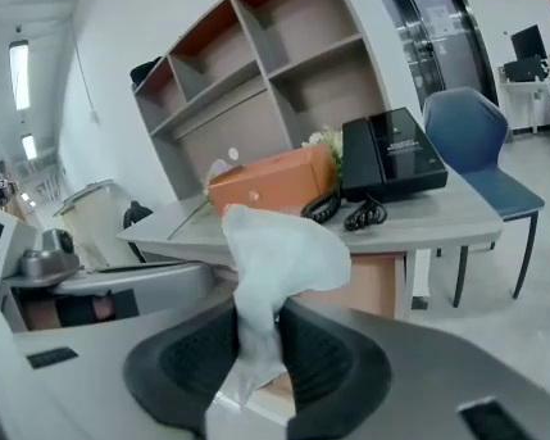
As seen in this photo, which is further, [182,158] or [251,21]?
[182,158]

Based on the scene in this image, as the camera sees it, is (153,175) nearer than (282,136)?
No

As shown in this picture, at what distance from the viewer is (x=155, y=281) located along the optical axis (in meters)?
0.109

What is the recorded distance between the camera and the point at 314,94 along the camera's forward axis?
0.505m

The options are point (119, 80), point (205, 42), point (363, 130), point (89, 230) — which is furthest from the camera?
point (89, 230)

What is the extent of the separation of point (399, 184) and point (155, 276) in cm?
24.2

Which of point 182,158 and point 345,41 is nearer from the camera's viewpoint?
point 345,41

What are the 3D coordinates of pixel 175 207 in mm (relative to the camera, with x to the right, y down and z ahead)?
(-423, -49, 751)

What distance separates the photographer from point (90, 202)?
109.1cm

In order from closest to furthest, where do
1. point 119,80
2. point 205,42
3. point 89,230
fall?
point 205,42 → point 119,80 → point 89,230

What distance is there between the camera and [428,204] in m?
0.188

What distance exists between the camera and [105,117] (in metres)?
1.040

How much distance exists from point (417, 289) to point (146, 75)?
1.480m

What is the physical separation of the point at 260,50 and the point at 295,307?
23.29 inches

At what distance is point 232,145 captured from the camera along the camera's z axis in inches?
28.54

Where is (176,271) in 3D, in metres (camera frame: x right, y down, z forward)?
(-0.068, 0.037, 0.124)

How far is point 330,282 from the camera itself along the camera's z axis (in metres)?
0.116

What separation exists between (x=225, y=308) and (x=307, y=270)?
5.0cm

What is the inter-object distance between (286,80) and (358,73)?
0.207 m

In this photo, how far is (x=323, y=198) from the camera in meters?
0.287

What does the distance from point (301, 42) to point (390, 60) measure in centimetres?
25.9

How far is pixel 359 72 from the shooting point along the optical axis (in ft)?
1.378

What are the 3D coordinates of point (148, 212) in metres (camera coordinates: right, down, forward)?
(-0.843, -0.037, 1.129)
